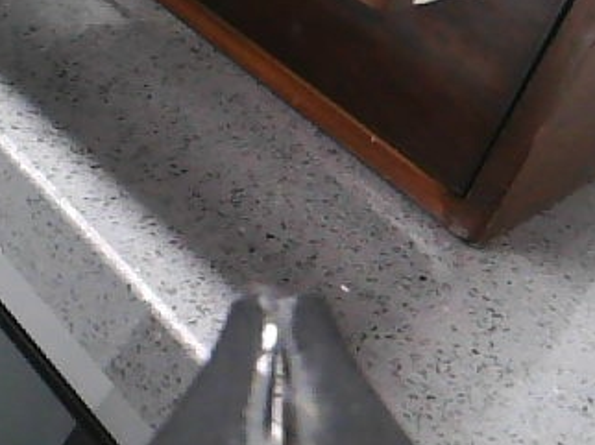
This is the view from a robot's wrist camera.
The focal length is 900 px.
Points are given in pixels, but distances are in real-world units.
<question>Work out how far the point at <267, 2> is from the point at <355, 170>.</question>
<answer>3.2 inches</answer>
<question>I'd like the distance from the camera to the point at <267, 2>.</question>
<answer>14.5 inches</answer>
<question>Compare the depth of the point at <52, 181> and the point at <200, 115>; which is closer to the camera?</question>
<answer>The point at <52, 181></answer>
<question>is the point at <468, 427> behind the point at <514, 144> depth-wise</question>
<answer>No</answer>
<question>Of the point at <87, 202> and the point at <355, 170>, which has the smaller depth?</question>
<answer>The point at <87, 202></answer>
